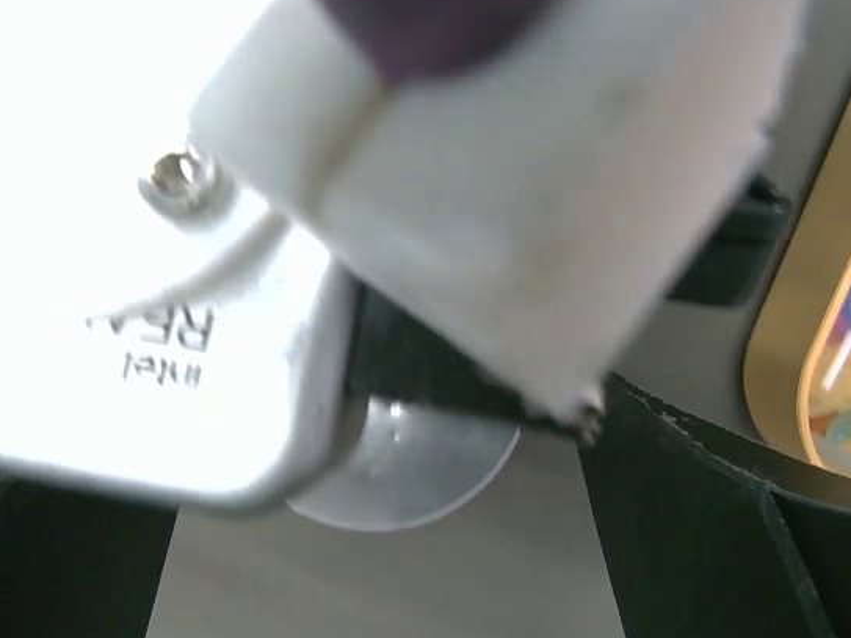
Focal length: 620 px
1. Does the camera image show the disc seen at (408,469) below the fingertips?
yep
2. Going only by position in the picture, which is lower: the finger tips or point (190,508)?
point (190,508)
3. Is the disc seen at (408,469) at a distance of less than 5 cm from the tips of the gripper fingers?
yep
